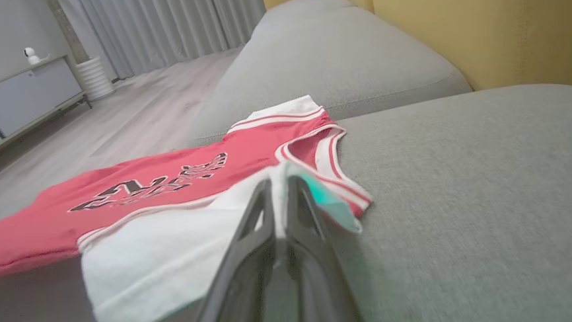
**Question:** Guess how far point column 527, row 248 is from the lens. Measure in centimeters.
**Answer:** 19.4 centimeters

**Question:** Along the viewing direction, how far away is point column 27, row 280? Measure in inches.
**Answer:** 11.1 inches

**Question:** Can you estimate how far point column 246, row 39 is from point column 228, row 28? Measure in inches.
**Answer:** 8.8 inches

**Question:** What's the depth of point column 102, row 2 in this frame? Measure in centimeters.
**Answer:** 344.5 centimeters

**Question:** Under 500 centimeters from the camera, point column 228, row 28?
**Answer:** yes

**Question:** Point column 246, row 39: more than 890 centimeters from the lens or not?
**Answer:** no

